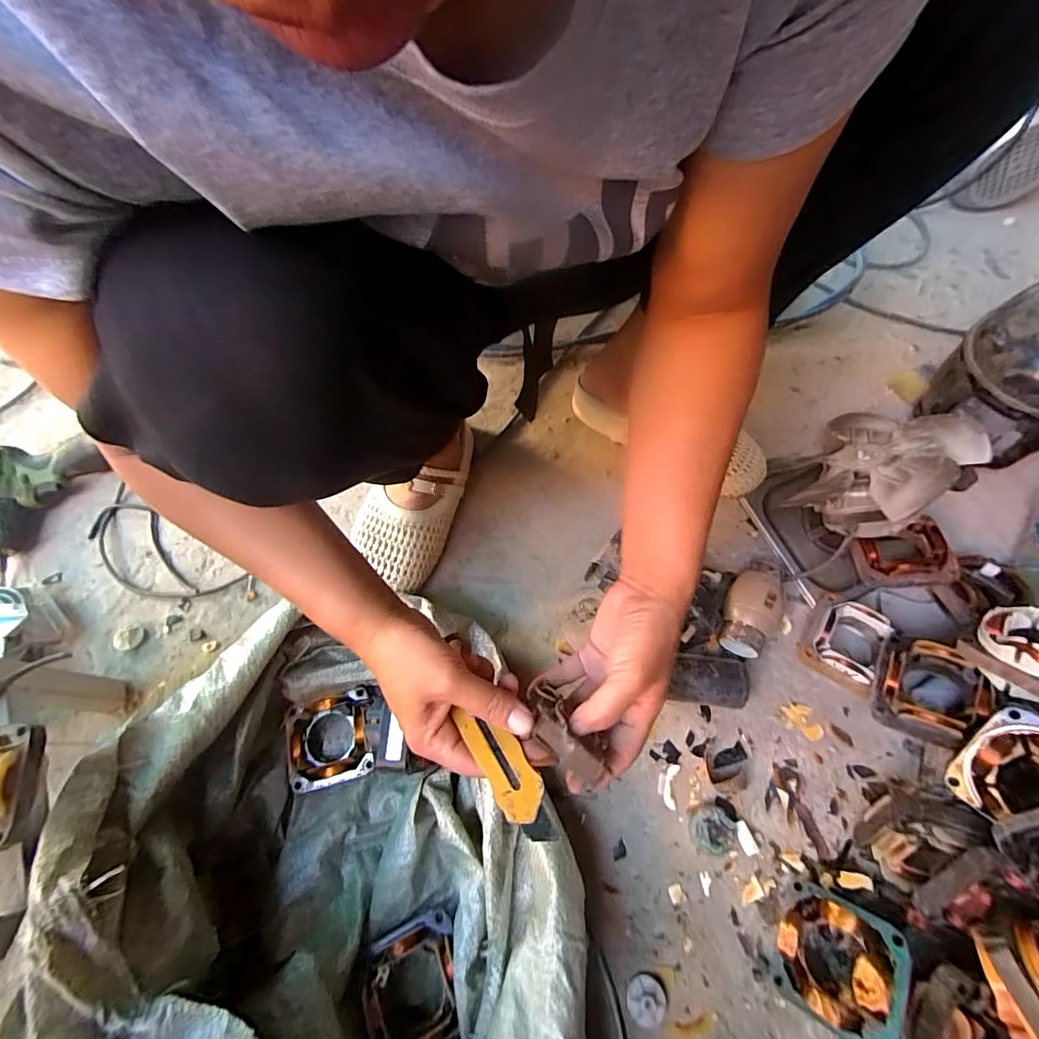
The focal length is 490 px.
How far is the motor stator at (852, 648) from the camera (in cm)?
48.9
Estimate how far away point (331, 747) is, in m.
0.47
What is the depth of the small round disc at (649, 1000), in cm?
38.6
